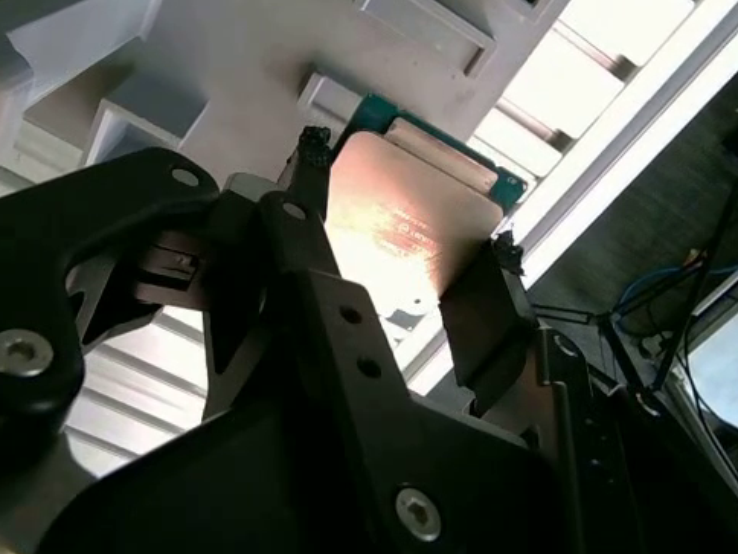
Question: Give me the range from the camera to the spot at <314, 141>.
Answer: 139 mm

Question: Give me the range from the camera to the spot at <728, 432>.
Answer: 1505 mm

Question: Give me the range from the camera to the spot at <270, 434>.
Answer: 73 mm

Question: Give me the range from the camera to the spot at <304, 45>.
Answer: 248 mm

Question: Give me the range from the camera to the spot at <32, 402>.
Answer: 60 mm

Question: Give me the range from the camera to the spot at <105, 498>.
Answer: 58 mm

